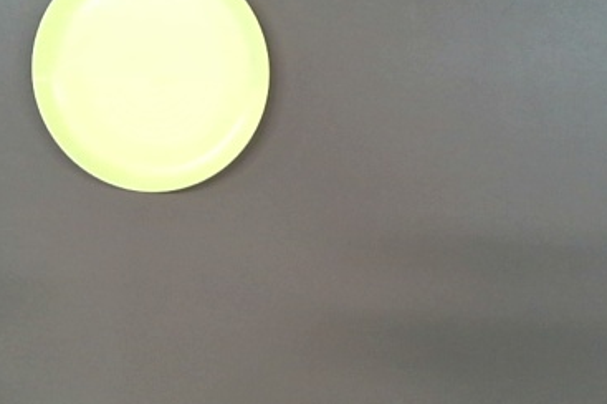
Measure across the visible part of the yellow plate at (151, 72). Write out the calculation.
Physical size ≈ 18.7 cm
Edge pixels: (32, 72), (270, 72)
Size in the image = 270 − 32 = 238 px
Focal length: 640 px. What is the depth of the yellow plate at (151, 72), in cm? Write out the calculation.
Depth = focal length × physical size / size in the image = 640 × 18.7 / 238 = 50.3 cm
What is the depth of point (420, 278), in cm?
54.3
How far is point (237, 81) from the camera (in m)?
0.51
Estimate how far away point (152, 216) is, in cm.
53.8
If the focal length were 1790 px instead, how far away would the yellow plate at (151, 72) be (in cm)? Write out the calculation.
Depth = focal length × physical size / size in the image = 1790 × 18.7 / 238 = 140.6 cm
